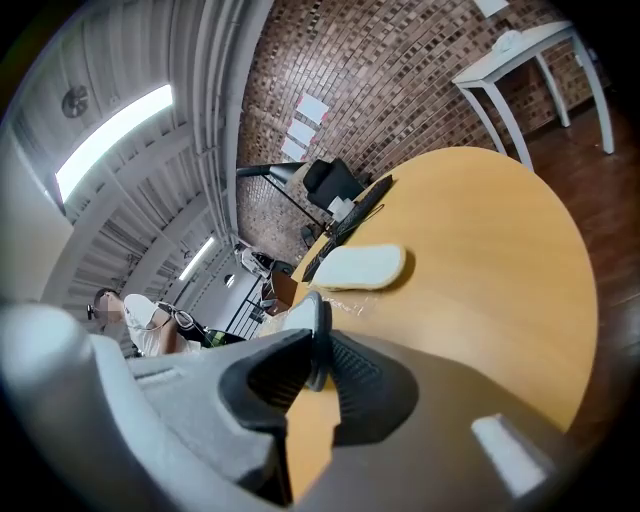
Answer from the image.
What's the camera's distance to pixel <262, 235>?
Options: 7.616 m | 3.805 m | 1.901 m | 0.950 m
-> 3.805 m
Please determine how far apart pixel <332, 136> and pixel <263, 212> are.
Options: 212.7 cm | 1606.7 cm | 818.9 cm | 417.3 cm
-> 212.7 cm
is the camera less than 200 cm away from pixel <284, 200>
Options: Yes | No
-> No
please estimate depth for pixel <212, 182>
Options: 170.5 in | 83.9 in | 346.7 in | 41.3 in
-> 83.9 in
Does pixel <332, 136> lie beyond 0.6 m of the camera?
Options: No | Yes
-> Yes
